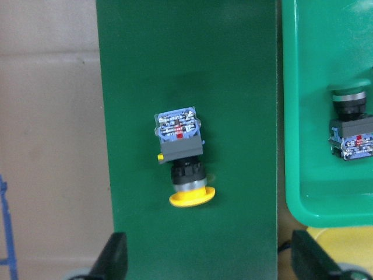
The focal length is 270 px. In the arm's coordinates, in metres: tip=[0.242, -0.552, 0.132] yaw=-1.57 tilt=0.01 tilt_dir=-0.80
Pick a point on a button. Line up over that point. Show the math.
Button: at (182, 160)
Where the gripper would land: (201, 202)
Offset right in the image: about -0.016 m
Offset up in the image: about 0.039 m
Image right, in the arm's axes = (cos(yaw), sin(yaw)) = (cos(-1.57), sin(-1.57)) = (0.001, -1.000)
Image up, in the arm's axes = (-sin(yaw), cos(yaw)) = (1.000, 0.001)
Move = offset right * image right + offset up * image up = -0.016 * (0.001, -1.000) + 0.039 * (1.000, 0.001) = (0.039, 0.016) m
Target = tip + move = (0.242, -0.552) + (0.039, 0.016) = (0.281, -0.536) m
Length of the move = sqrt(0.039^2 + 0.016^2) = 0.042 m
Already lined up (within 0.02 m)? 0.042 >= 0.02, so no
